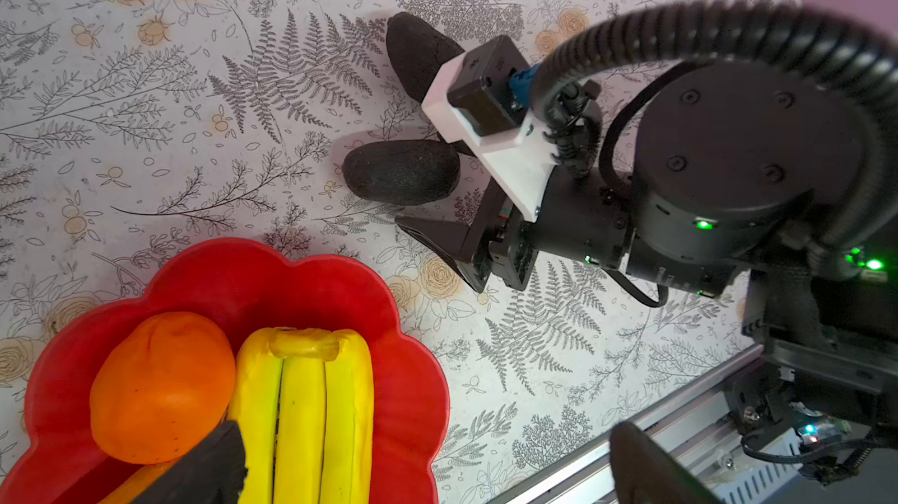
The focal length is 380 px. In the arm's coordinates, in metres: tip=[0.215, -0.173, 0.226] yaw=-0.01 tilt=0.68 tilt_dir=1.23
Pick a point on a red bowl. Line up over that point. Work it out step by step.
Red bowl: pixel (230, 279)
Spot straight below the gripper: (364, 346)
Error right in the picture ≈ -0.089 m
Error up in the picture ≈ 0.042 m
Picture right, in the arm's axes = (cos(yaw), sin(yaw)) = (cos(-0.01), sin(-0.01)) = (1.000, -0.010)
Picture up, in the arm's axes = (-sin(yaw), cos(yaw)) = (0.010, 1.000)
Move = error right · picture right + error up · picture up = -0.089 · (1.000, -0.010) + 0.042 · (0.010, 1.000) = (-0.089, 0.043) m
Target = tip + move = (0.215, -0.173) + (-0.089, 0.043) = (0.126, -0.130) m
Length of the move = √((-0.089)² + 0.043²) = 0.099 m
Lined up before the move (within 0.02 m)? 0.099 ≥ 0.02, so no
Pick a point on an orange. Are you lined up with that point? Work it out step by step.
Orange: pixel (167, 377)
Spot straight below the gripper: (364, 346)
Error right in the picture ≈ -0.111 m
Error up in the picture ≈ -0.010 m
Picture right, in the arm's axes = (cos(yaw), sin(yaw)) = (cos(-0.01), sin(-0.01)) = (1.000, -0.010)
Picture up, in the arm's axes = (-sin(yaw), cos(yaw)) = (0.010, 1.000)
Move = error right · picture right + error up · picture up = -0.111 · (1.000, -0.010) + (-0.010) · (0.010, 1.000) = (-0.111, -0.009) m
Target = tip + move = (0.215, -0.173) + (-0.111, -0.009) = (0.104, -0.182) m
Length of the move = √((-0.111)² + (-0.009)²) = 0.111 m
Lined up (within 0.02 m)? 0.111 ≥ 0.02, so no
